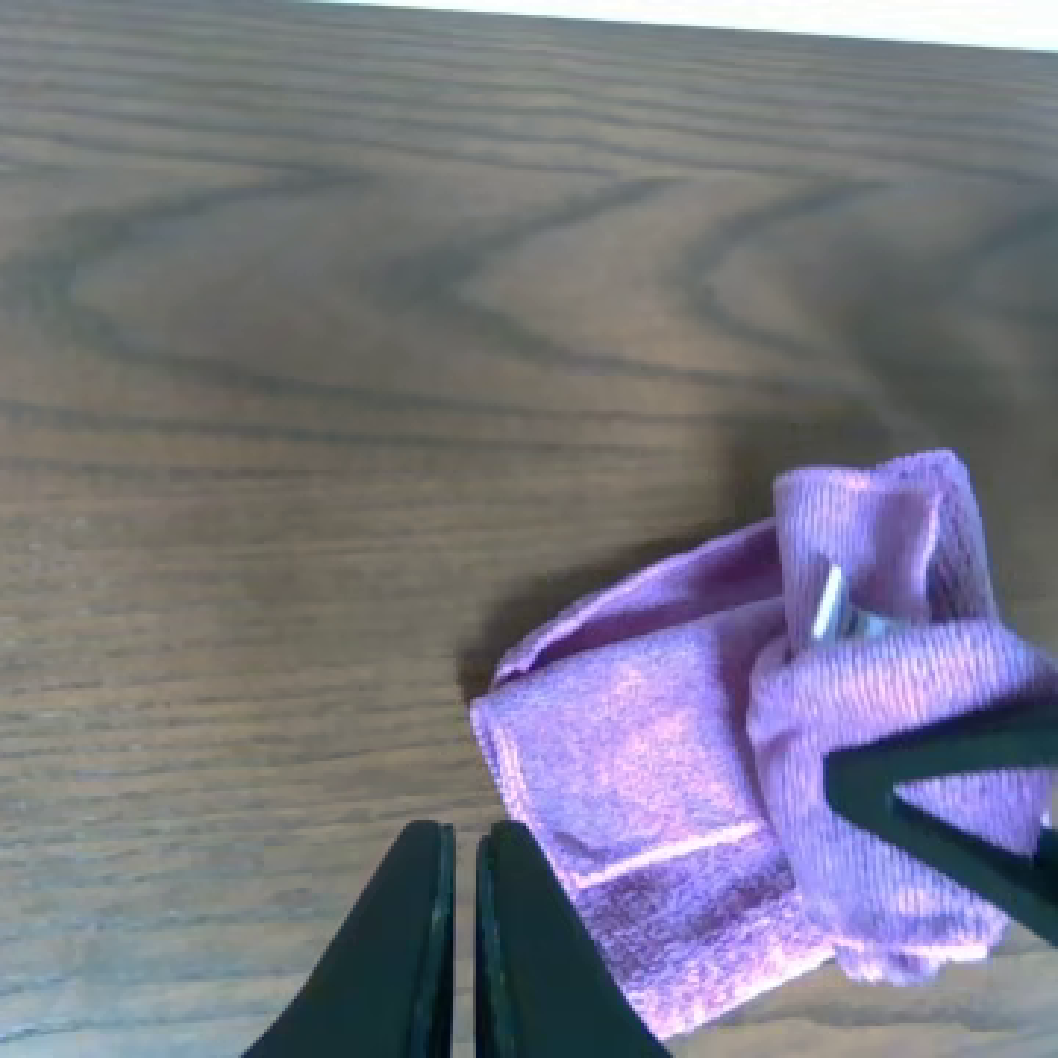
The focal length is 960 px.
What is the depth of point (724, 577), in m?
0.28
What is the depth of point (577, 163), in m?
0.32
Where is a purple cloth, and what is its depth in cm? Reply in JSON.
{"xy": [665, 715], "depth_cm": 25.4}
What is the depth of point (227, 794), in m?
0.25
